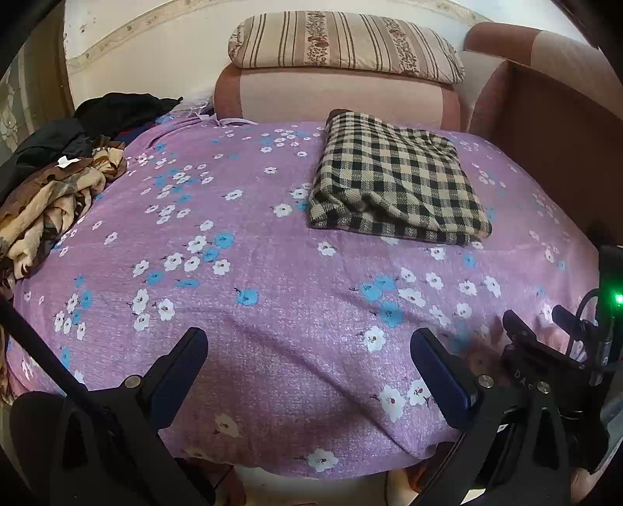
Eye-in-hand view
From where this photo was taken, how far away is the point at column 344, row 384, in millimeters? about 156 mm
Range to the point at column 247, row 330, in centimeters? about 18.3 cm
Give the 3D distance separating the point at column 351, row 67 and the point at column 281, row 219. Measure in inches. about 22.9 in
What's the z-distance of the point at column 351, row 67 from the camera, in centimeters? about 52.3 cm
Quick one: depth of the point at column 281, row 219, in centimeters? about 28.5 cm
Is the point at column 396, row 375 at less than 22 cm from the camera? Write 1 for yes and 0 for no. 1
